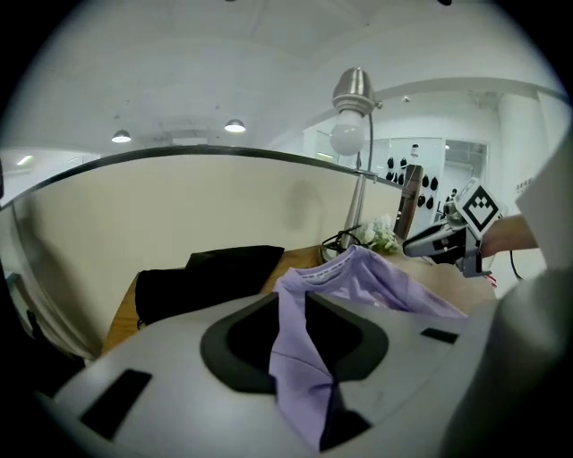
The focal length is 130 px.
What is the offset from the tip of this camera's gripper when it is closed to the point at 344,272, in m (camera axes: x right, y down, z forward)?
(0.106, 0.041, 0.154)

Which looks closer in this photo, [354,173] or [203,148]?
[203,148]

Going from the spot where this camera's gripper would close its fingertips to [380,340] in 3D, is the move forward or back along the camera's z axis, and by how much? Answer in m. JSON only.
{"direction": "back", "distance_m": 0.071}

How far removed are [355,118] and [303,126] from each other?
3.146m

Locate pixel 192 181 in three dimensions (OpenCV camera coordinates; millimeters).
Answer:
(-202, -96, 236)

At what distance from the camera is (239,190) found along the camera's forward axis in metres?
0.289

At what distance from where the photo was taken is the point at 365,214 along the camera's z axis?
537 mm

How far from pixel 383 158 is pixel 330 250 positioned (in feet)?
12.292

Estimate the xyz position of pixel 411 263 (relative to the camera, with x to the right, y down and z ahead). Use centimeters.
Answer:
(41.5, 12.4, 36.0)

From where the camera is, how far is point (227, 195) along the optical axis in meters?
0.281

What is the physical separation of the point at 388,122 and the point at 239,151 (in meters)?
4.001

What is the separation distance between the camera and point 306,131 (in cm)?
281.4

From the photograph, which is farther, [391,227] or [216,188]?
[391,227]

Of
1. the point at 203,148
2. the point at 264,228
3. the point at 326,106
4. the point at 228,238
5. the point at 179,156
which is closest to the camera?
the point at 179,156

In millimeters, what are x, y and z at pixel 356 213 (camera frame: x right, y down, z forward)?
(165, -34, 310)

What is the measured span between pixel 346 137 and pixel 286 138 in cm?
385.1

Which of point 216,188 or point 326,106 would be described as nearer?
point 216,188

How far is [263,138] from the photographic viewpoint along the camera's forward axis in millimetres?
3692

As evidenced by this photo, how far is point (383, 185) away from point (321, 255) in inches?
19.87

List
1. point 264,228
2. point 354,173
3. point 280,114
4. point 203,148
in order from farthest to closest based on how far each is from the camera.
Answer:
1. point 280,114
2. point 354,173
3. point 264,228
4. point 203,148

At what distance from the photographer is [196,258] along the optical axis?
17.1 centimetres

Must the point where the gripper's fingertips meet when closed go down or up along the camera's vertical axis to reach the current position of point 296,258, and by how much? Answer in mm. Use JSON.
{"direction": "down", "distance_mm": 34}

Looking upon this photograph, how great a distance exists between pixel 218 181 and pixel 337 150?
0.239m

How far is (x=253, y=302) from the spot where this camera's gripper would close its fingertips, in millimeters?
44

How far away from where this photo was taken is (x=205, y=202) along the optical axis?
0.861 feet

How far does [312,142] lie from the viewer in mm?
2968

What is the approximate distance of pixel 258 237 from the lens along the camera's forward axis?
1.131 ft
